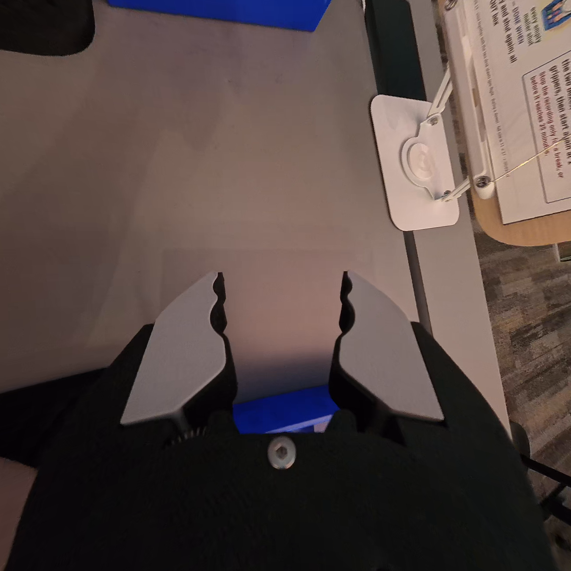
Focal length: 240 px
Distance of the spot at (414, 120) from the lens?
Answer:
41.6 cm
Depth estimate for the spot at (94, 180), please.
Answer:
24.9 cm
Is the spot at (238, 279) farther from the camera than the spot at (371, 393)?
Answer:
Yep
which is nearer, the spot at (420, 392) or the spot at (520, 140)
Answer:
The spot at (420, 392)
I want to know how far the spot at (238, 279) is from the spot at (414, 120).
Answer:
41.5 cm
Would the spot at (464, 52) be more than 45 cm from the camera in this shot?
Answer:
Nope
